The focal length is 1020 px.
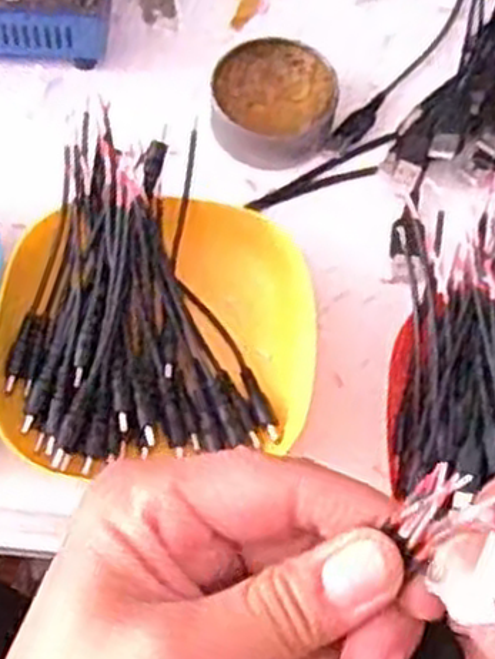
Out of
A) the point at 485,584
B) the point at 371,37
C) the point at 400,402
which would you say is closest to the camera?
the point at 485,584

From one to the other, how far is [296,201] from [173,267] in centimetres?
8.1

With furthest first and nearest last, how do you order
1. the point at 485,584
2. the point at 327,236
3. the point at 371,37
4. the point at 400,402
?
the point at 371,37, the point at 327,236, the point at 400,402, the point at 485,584

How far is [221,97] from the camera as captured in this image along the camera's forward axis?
1.703 feet

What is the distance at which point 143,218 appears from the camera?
461 mm

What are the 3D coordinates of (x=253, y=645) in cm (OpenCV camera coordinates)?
(0.1, 7.0, 22.8)

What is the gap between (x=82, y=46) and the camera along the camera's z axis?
530 millimetres

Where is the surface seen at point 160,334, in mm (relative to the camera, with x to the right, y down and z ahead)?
(-39, 2, 452)

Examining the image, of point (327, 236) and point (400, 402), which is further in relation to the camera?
point (327, 236)

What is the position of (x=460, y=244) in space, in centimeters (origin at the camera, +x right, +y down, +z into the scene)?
(9.3, -3.7, 45.6)

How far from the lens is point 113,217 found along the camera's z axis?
46.1 centimetres

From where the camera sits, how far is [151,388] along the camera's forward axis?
17.41 inches

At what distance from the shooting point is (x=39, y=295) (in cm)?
45.8

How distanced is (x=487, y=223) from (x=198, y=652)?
0.287 metres

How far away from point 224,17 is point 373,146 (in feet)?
0.389

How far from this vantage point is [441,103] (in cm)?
53.0

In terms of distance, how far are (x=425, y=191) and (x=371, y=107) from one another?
0.063m

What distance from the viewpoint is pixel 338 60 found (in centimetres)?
55.1

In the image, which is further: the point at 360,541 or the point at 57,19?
the point at 57,19

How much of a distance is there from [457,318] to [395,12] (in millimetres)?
211

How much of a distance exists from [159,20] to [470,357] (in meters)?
0.264

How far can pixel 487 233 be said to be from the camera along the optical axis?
0.458 meters
